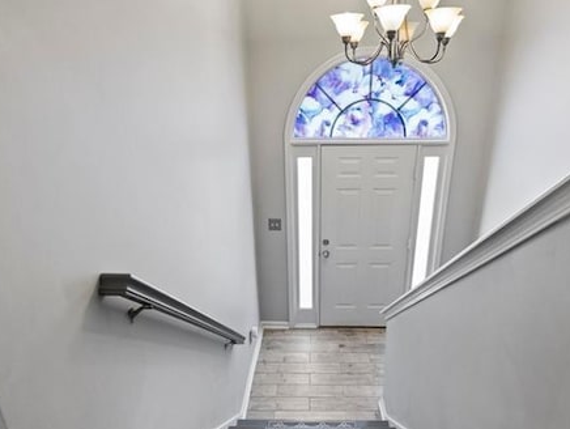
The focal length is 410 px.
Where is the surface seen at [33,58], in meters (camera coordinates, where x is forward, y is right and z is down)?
(0.88, -0.51, -0.32)

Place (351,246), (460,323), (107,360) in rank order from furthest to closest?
(351,246), (460,323), (107,360)

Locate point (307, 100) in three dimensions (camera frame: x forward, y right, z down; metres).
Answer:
(3.98, 0.23, -1.08)

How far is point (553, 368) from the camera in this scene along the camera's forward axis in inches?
36.7

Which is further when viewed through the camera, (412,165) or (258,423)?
(412,165)

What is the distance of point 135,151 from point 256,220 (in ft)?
9.57

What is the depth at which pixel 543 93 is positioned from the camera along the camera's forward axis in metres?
2.86

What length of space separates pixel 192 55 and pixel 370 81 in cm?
222

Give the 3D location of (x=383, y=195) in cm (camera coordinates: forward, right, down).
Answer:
(423, 103, -19)

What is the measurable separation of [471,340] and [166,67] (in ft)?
5.30

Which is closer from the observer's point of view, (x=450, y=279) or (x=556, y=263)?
(x=556, y=263)

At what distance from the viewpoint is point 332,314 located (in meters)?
4.68

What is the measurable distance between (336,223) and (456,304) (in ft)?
8.82

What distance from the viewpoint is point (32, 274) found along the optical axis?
855 mm

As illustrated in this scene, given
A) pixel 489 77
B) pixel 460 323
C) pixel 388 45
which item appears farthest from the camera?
pixel 489 77

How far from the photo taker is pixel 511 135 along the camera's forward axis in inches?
132

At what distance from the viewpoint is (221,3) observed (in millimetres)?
2778

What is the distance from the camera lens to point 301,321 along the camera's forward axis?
4.70m

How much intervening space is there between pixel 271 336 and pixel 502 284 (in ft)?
11.9

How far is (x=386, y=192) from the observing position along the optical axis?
421 centimetres

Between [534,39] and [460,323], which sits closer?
[460,323]

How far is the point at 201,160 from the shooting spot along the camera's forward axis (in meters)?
2.29

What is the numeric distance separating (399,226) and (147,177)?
10.8 ft
